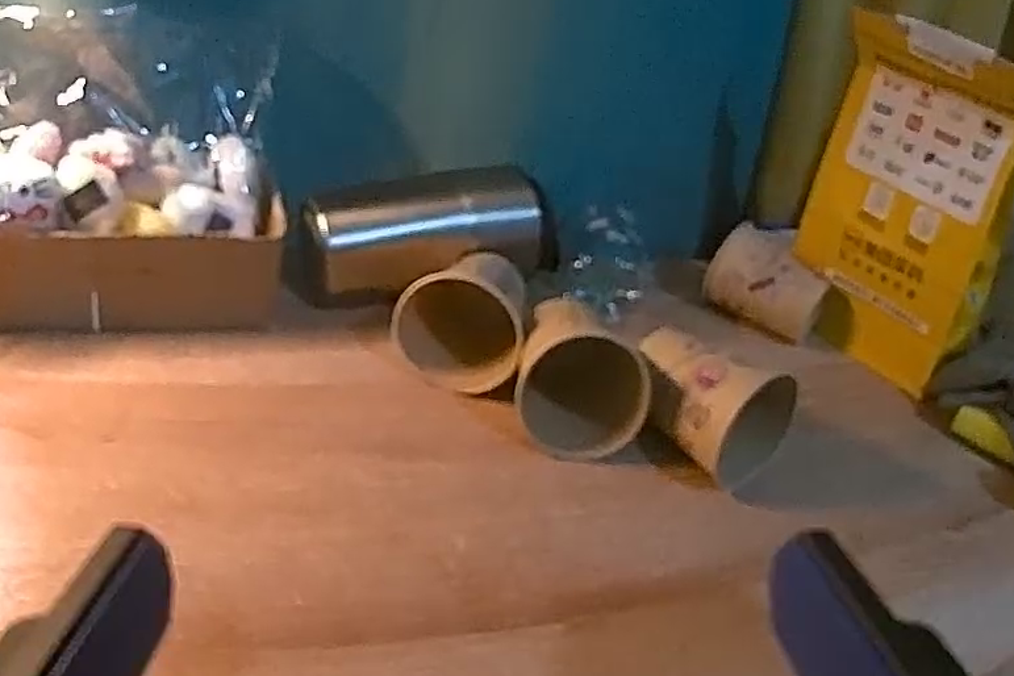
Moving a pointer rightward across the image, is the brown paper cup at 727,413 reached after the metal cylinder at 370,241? Yes
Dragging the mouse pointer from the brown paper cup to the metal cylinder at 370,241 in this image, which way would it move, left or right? Left
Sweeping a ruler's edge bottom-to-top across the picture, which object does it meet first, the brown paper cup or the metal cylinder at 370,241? The brown paper cup
